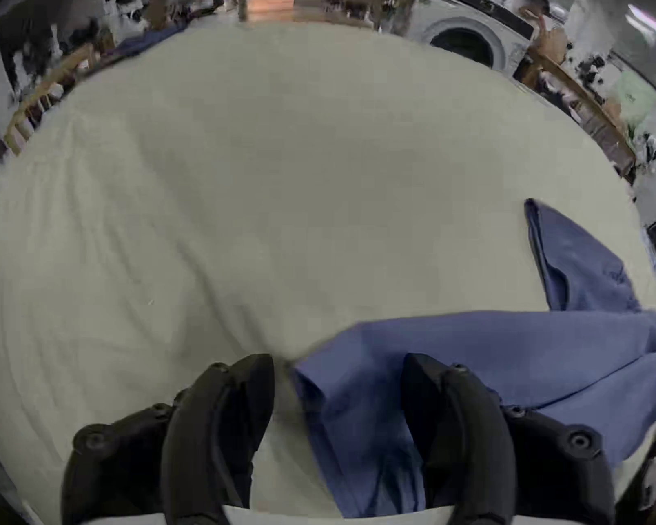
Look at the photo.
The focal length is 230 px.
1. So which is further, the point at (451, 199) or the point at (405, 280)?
the point at (451, 199)
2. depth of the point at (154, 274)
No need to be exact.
0.11 m
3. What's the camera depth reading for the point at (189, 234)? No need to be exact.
0.12 m
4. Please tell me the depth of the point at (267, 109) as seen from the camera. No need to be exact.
0.17 m
